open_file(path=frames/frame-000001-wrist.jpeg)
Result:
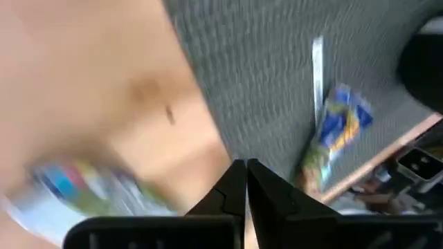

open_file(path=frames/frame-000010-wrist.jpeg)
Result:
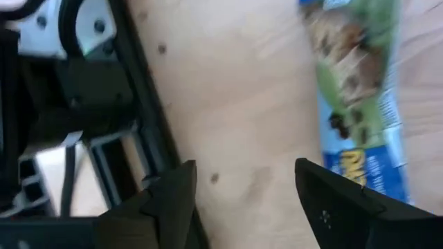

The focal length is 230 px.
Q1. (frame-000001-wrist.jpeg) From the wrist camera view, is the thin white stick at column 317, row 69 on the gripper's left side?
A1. no

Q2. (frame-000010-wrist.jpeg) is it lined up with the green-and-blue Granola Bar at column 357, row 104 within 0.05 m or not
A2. no

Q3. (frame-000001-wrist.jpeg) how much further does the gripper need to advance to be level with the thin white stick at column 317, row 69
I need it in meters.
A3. Measured along the approach axis, the fingertips are short of the thin white stick at column 317, row 69 by 0.081 m.

